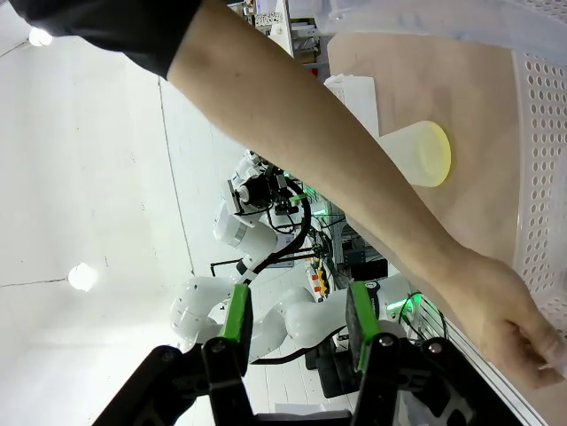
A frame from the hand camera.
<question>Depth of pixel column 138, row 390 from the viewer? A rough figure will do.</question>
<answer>About 8 cm from the camera.</answer>
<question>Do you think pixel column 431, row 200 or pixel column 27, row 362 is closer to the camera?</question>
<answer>Pixel column 431, row 200, it seems.</answer>
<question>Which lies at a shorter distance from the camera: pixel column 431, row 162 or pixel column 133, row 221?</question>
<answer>Closer: pixel column 431, row 162</answer>
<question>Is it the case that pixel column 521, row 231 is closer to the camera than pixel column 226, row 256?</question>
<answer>Yes</answer>
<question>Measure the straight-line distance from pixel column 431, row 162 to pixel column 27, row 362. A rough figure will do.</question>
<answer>Close to 526 cm.</answer>
